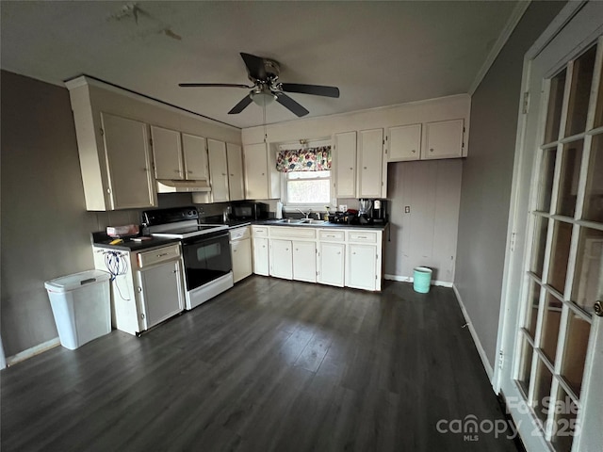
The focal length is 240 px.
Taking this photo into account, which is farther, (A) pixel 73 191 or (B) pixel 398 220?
(B) pixel 398 220

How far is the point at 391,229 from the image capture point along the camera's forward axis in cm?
358

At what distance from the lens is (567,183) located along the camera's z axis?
1069mm

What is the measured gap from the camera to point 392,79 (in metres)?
2.38

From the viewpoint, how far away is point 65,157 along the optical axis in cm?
233

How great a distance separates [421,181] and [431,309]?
1.68 m

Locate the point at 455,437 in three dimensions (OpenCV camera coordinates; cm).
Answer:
(87, 119, 136)

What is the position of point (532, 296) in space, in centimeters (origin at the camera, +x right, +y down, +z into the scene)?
(128, 39, 133)

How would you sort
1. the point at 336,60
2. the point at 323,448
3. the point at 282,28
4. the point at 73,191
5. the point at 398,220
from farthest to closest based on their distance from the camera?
the point at 398,220 > the point at 73,191 > the point at 336,60 > the point at 282,28 > the point at 323,448

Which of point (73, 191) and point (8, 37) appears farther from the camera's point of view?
point (73, 191)

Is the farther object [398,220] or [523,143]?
[398,220]

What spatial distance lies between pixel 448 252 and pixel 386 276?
0.91 metres

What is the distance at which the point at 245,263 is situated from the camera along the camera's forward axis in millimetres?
3779

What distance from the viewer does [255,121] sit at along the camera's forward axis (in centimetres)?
370

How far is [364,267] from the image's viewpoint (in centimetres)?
321

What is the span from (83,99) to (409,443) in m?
3.69

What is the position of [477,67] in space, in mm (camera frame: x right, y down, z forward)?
(1565, -1414, 2145)

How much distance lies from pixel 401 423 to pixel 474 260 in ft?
5.30

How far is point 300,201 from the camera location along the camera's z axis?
13.7ft

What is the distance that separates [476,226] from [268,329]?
226 cm

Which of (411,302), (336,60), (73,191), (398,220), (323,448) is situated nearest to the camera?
(323,448)

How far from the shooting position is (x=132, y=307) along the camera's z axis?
7.80ft

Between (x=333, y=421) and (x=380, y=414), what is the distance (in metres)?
0.30
